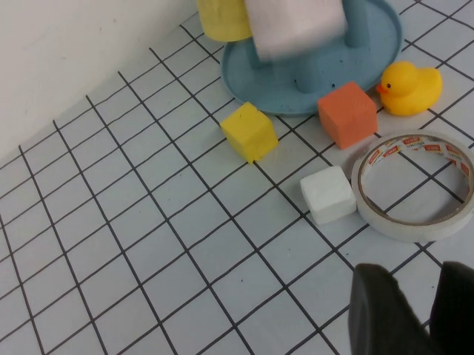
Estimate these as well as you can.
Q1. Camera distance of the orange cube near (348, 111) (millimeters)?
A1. approximately 372 mm

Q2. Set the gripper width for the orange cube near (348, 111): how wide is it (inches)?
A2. approximately 2 in

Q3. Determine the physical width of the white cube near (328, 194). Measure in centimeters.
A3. approximately 4 cm

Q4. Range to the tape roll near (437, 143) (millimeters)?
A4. approximately 358 mm

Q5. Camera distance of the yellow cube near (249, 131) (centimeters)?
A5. approximately 39 cm

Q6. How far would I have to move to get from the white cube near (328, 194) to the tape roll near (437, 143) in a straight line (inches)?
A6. approximately 4 in

